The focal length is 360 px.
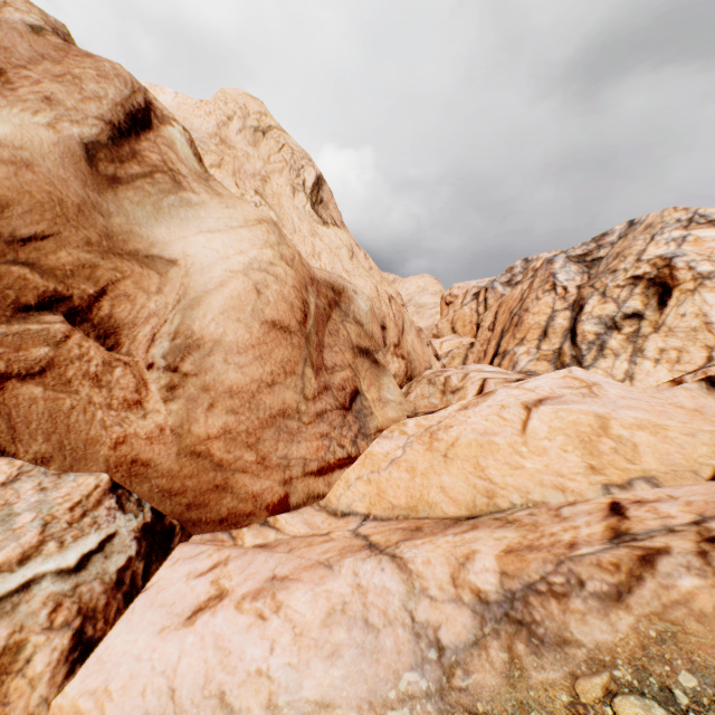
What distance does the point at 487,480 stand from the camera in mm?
7379

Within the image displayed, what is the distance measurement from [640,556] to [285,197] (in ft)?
51.3

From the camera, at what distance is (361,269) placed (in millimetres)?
16594

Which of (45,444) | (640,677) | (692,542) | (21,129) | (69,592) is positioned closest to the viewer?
(640,677)

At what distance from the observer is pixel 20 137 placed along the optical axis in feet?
21.2

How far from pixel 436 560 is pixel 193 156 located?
1001 cm

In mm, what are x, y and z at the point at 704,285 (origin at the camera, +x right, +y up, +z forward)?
(15123, 3142, 15586)

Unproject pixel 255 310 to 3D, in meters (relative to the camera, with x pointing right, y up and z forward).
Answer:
(-2.16, 1.01, 7.57)

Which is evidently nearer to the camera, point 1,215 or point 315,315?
point 1,215

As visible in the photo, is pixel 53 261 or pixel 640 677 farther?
pixel 53 261

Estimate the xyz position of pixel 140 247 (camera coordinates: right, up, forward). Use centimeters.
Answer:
(-444, 225, 730)

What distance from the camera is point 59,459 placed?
20.1 ft

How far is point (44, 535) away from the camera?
206 inches

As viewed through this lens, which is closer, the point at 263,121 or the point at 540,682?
the point at 540,682

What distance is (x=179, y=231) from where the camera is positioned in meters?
7.74

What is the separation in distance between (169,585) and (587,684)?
601 centimetres

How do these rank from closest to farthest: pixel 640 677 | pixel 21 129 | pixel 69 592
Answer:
pixel 640 677 → pixel 69 592 → pixel 21 129

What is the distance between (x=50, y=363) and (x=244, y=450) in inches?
143

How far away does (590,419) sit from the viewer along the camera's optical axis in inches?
294

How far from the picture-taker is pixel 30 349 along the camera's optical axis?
5809 millimetres

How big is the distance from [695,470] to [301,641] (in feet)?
22.9

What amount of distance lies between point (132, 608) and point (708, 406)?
11.2m

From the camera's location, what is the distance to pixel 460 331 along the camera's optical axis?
41.3 metres
